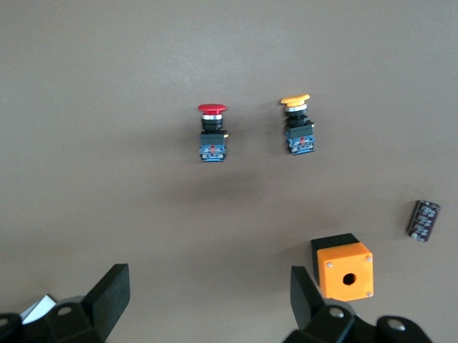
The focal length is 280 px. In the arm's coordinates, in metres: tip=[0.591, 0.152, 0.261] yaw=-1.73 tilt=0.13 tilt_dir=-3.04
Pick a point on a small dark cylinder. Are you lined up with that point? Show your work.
Small dark cylinder: pixel (423, 219)
Where the gripper would land: (216, 170)
Error right in the picture ≈ 0.328 m
Error up in the picture ≈ -0.084 m
Picture right, in the arm's axes = (cos(yaw), sin(yaw)) = (cos(-1.73), sin(-1.73)) = (-0.159, -0.987)
Picture up, in the arm's axes = (-sin(yaw), cos(yaw)) = (0.987, -0.159)
Move = error right * picture right + error up * picture up = 0.328 * (-0.159, -0.987) + (-0.084) * (0.987, -0.159) = (-0.135, -0.310) m
Goal = tip + move = (0.591, 0.152) + (-0.135, -0.310) = (0.456, -0.158) m
Distance to move = sqrt((-0.135)^2 + (-0.310)^2) = 0.338 m
Lined up (within 0.02 m)? 0.338 >= 0.02, so no
